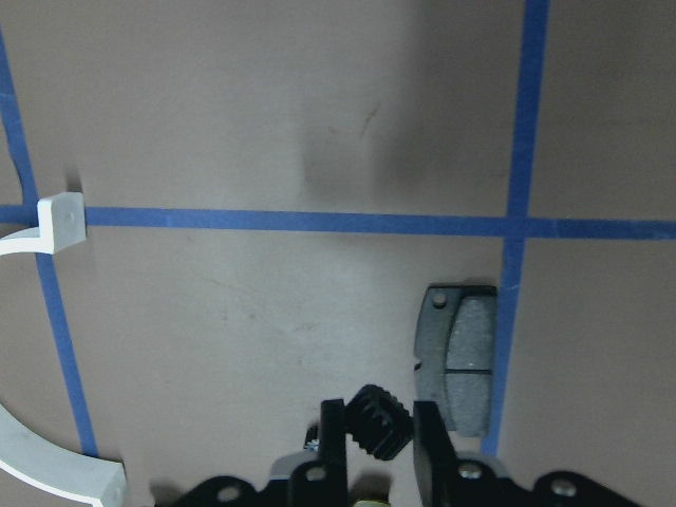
<question>How far away does pixel (x=362, y=277) sit from the point where this was shot (cm)? Roughly is fine. Don't use digits.</question>
<answer>twenty-five centimetres</answer>
<question>What distance separates pixel (x=32, y=225) from the camera (cm)? Roughly is fine. Don't use digits.</question>
<answer>twenty-five centimetres</answer>
<question>60 centimetres — is pixel (x=468, y=244) closer than that to the camera? Yes or no?</question>
<answer>yes</answer>
<question>How much distance lies between pixel (x=468, y=244) and pixel (x=386, y=368), point to point (cm)? Roughly is fine. Don't use digits.</question>
<answer>eight centimetres</answer>
<question>pixel (x=590, y=110) or pixel (x=121, y=348) nearer to camera</question>
<answer>pixel (x=590, y=110)</answer>
<question>Measure pixel (x=32, y=225) to pixel (x=121, y=348), straight line. I need it in cm. Roughly is fine. Don't use digits.</question>
<answer>eight centimetres</answer>
<question>Tell me the distance from the viewpoint to pixel (x=533, y=73). I need it in cm. Roughly is fine. Don't use digits.</question>
<answer>twenty-one centimetres</answer>
<question>Along the viewing direction, how far away is pixel (x=386, y=368) (cm)? Roughly is fine. Don't use digits.</question>
<answer>twenty-seven centimetres</answer>
